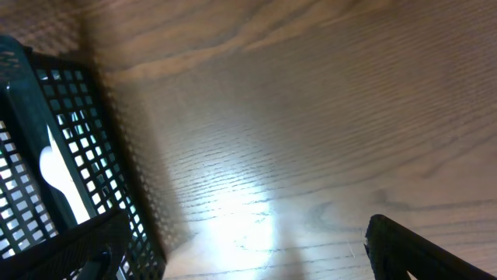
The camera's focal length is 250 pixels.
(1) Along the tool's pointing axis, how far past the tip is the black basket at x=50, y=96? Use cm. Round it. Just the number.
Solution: 12
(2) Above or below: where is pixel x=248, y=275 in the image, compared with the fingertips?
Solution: below
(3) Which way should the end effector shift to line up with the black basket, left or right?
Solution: left
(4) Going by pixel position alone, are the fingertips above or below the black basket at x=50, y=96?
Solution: below
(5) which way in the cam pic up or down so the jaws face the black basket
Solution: up
